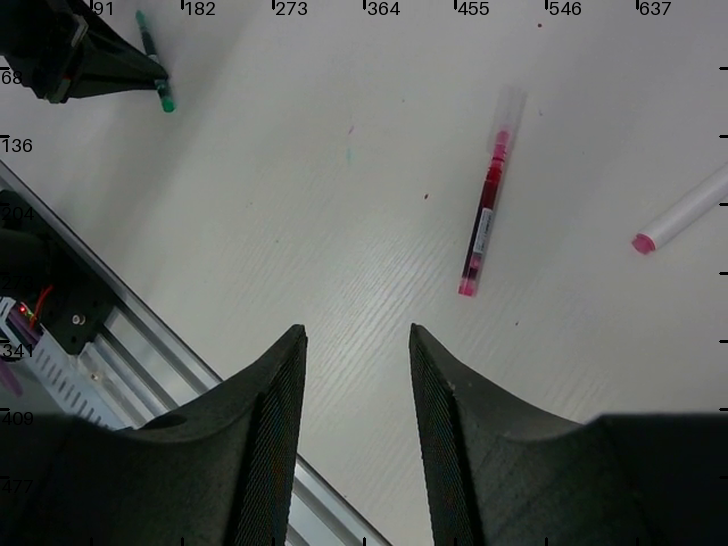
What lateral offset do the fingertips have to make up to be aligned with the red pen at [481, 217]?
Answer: Right: 0.081 metres
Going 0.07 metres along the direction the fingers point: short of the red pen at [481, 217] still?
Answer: Yes
